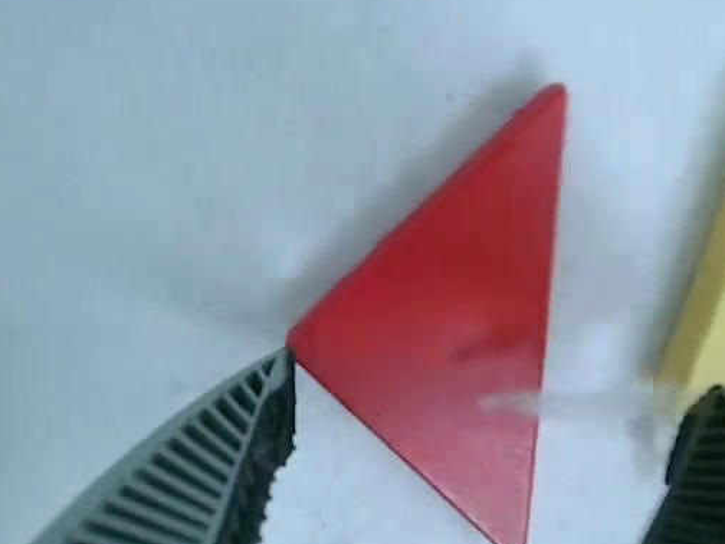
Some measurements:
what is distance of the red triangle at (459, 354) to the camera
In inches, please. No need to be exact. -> ~5 in
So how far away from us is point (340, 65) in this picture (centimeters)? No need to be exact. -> ~11 cm
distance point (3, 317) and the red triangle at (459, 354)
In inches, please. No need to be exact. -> ~3 in
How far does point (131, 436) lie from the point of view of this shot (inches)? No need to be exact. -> ~5 in
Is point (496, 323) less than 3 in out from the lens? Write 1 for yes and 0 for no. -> 0
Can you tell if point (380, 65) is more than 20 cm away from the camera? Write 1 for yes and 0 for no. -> 0
